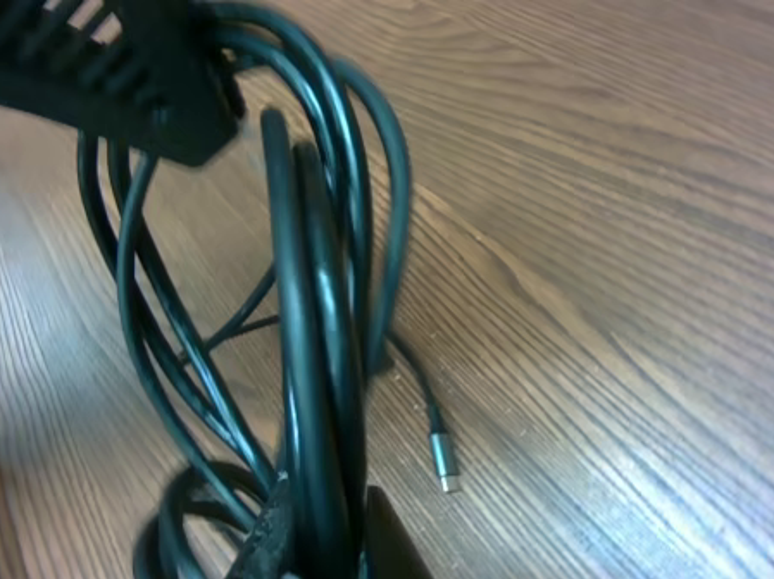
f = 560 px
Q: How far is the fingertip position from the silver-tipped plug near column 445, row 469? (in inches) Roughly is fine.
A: 8 in
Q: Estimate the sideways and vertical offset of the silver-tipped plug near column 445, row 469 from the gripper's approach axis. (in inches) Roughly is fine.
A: right 2 in, then down 5 in
